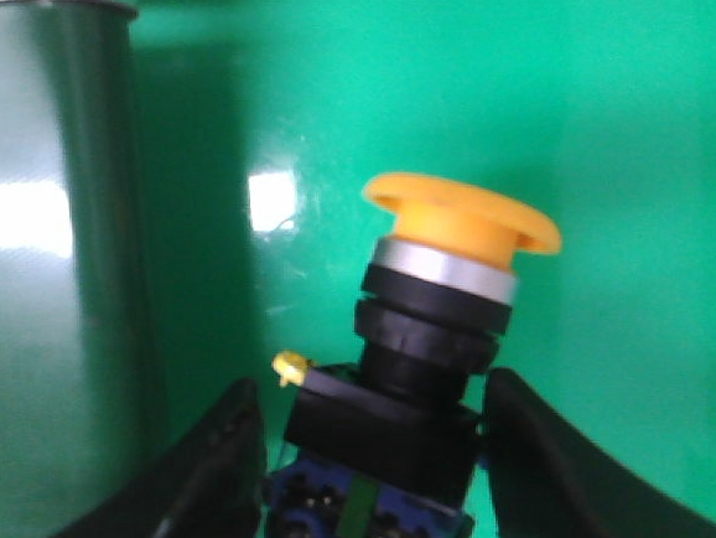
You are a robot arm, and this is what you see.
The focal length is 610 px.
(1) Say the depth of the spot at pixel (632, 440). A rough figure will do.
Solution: It's about 19 cm away.
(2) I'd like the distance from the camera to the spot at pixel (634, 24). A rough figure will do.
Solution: About 18 cm from the camera.
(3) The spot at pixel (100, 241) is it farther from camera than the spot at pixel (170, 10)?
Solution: no
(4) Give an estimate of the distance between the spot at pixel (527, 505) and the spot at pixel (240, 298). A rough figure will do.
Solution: Approximately 11 cm.
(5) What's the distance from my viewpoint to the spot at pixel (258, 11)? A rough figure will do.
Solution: The depth is 17 cm.
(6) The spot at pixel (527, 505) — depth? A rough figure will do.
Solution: It's roughly 9 cm from the lens.
